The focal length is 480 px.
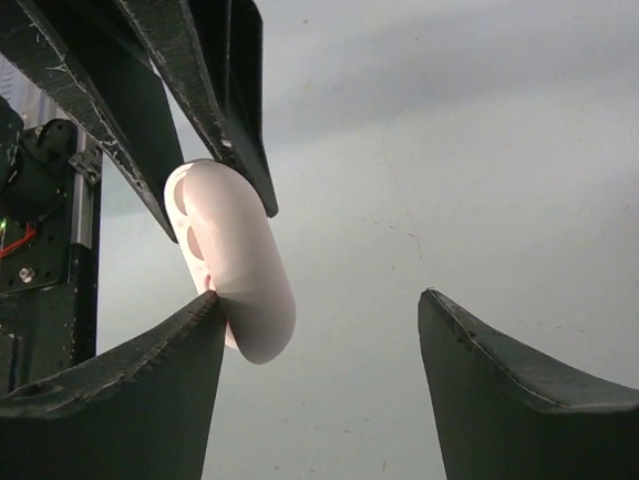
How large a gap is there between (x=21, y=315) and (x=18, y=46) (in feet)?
1.37

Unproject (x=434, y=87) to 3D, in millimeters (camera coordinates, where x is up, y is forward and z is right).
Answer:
(158, 492, 119)

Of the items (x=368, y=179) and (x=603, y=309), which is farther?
(x=368, y=179)

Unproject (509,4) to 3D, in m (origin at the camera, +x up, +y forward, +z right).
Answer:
(0.257, 0.518, 0.209)

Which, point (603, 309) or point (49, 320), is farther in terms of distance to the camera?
point (49, 320)

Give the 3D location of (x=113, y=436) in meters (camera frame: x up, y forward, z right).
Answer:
(-0.028, 0.069, -0.030)

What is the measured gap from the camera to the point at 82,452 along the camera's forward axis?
0.06m

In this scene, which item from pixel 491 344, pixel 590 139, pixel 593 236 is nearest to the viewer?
pixel 491 344

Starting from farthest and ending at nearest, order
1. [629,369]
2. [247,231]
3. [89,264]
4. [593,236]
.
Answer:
[89,264] > [593,236] > [629,369] > [247,231]

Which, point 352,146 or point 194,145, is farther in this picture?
point 194,145

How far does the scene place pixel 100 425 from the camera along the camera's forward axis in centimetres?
6.5

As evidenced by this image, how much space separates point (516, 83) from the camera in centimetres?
47.7

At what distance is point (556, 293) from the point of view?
39.2 cm

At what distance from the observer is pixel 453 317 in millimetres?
115

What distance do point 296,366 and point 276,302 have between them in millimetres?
278

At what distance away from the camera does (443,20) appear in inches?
20.70

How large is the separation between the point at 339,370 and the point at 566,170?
0.900 feet

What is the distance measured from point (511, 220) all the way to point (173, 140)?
334 millimetres

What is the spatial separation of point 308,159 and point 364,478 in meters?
0.29

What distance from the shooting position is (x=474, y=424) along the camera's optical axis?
0.10 meters

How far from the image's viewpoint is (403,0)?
0.55 meters

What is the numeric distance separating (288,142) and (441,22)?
21.9 cm

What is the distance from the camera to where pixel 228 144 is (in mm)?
146
